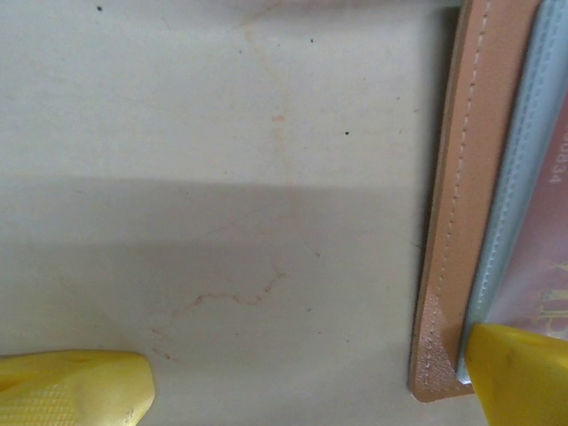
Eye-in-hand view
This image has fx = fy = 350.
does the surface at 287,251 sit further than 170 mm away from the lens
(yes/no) no
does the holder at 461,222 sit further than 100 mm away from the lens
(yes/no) no
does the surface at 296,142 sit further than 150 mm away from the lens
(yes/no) no
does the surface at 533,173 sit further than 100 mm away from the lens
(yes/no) no
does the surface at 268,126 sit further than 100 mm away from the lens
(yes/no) no
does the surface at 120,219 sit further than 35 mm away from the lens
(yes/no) yes
